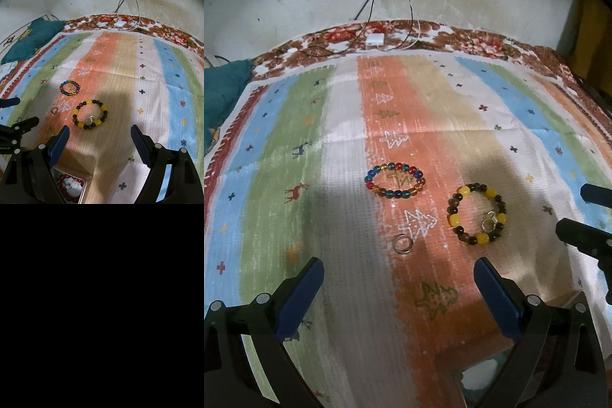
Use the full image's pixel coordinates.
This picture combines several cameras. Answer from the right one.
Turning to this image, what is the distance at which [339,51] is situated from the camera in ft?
1.66

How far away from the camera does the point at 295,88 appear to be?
368mm

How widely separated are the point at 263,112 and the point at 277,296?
0.46 m

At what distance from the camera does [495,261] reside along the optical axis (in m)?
0.19

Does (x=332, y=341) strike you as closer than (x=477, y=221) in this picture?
Yes

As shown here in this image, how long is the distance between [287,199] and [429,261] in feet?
0.61

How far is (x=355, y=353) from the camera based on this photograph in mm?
132

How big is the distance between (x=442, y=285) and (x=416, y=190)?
11.2 centimetres

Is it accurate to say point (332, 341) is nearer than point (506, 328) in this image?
No

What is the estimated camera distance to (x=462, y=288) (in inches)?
6.80

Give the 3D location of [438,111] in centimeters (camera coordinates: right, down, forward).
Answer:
(5.6, -16.7, 31.8)

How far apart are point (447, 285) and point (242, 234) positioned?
0.845ft

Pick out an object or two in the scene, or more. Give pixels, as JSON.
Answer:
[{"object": "ring", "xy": [402, 244]}]

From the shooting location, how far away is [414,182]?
9.19 inches

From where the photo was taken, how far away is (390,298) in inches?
6.48

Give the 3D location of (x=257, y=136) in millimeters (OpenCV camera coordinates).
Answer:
(-298, -137, 279)

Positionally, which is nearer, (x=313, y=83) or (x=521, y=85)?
(x=313, y=83)

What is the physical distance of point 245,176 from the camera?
228 millimetres
